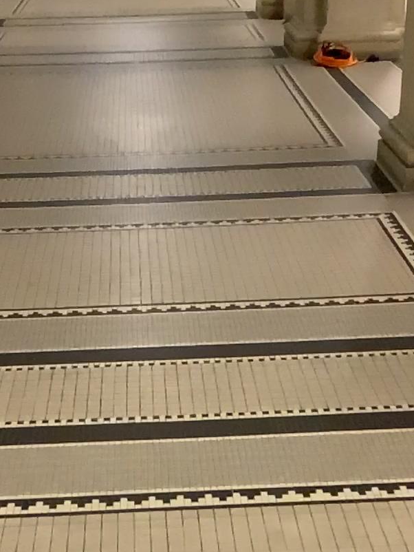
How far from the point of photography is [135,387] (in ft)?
12.3

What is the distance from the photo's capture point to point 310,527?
293cm

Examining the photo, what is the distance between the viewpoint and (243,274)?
15.5ft

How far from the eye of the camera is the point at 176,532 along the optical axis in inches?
115

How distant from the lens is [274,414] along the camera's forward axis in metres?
3.55

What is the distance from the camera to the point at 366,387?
12.2ft
